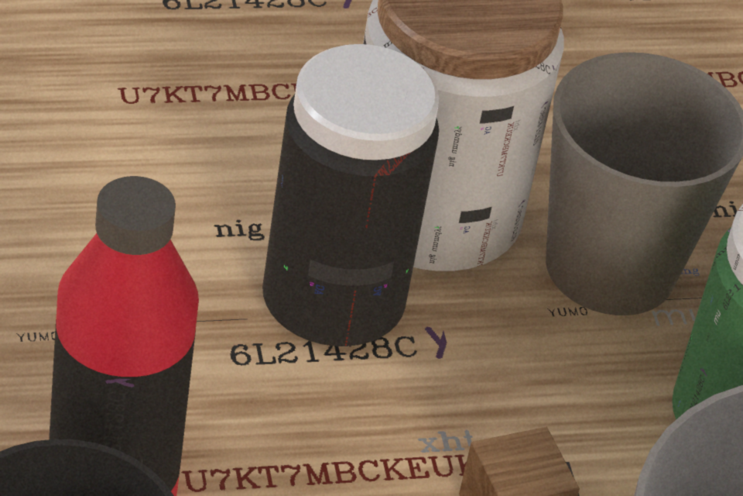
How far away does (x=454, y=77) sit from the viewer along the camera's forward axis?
1128mm

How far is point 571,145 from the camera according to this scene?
44.97 inches

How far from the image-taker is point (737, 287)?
3.564 feet

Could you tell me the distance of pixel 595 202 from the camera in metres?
1.15

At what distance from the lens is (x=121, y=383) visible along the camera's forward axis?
101.0cm

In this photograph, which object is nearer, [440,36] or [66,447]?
[66,447]

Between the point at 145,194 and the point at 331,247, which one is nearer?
the point at 145,194

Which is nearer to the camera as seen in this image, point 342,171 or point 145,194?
point 145,194

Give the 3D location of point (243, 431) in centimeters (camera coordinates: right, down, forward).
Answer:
(-5.6, 8.0, 112.8)

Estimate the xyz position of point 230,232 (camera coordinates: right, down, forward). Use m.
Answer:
(-0.067, -0.007, 1.214)

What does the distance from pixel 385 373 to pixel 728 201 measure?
0.720 ft

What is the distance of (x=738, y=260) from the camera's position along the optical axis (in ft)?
3.55

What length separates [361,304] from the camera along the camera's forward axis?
3.759ft

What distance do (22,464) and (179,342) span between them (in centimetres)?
7.9

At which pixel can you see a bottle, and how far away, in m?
(127,332), 0.993 m

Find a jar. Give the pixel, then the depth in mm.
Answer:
[350,194], 1097 mm

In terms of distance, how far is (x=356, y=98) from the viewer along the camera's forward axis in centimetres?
109.3

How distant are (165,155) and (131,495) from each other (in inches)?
11.62

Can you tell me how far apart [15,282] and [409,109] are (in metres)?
0.21
